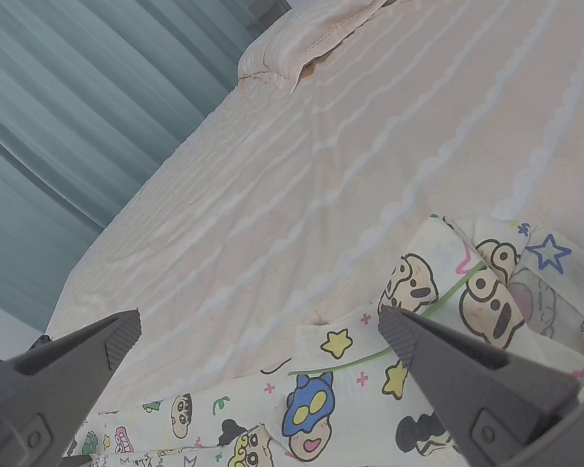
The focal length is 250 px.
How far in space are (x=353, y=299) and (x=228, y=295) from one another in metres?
0.151

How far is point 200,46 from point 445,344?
1599 millimetres

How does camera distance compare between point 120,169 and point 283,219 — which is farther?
point 120,169

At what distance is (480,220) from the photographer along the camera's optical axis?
0.165 meters

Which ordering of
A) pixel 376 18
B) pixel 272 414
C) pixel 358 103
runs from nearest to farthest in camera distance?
pixel 272 414 < pixel 358 103 < pixel 376 18

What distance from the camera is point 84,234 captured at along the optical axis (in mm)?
1415

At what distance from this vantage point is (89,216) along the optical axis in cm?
136.7

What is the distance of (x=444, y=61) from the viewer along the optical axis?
267mm

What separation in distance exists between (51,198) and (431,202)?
1943mm

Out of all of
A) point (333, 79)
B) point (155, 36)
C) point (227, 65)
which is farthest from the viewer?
point (227, 65)

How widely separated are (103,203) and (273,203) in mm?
1584

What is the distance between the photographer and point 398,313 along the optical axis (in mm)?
94

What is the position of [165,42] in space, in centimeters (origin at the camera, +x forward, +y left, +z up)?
(102.6, 67.2, 103.0)

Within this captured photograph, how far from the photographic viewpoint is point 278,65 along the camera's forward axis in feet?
1.745

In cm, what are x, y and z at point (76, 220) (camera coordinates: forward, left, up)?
(134.6, 143.3, 3.0)

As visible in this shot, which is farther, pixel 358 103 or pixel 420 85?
pixel 358 103

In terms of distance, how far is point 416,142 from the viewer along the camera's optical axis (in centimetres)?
23.8

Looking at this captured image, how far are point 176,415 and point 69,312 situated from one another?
876mm

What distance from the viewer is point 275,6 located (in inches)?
36.74

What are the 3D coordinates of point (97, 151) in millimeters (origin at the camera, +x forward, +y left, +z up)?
(1185, 1150, 456)

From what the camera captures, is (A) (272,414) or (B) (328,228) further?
(B) (328,228)

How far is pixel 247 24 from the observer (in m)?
1.170

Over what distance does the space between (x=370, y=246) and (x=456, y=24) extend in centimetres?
39.0
